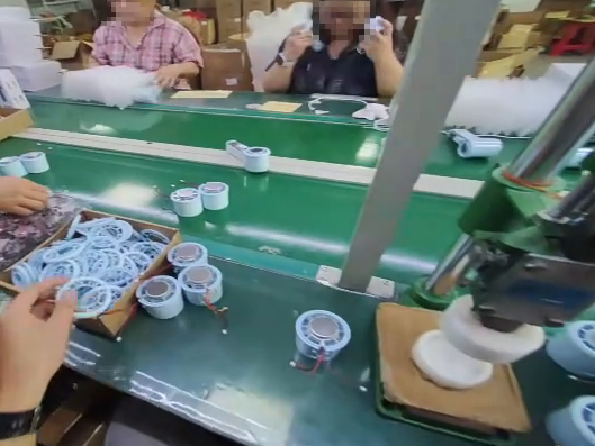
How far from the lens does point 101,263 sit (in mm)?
446

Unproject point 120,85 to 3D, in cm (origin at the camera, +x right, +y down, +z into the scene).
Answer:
(-65.3, -68.0, 115.3)

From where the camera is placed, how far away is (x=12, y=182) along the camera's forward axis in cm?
54.3

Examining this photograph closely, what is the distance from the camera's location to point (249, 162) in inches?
30.47

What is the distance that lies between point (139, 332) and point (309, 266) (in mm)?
274

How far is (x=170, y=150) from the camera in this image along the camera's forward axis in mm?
810

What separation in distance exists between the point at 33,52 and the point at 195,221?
151.5cm

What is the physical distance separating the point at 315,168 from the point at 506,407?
604 mm

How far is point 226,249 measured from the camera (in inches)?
23.01

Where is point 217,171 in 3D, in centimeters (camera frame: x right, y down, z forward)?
(-19.7, -16.8, 84.6)

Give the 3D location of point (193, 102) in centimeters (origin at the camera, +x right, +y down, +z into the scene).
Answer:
(-38.0, -59.5, 121.6)

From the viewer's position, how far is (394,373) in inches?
16.42

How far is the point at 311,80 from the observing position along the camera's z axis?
48.52 inches

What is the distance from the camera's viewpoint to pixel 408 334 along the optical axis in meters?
0.45

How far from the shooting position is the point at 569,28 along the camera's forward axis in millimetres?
3902
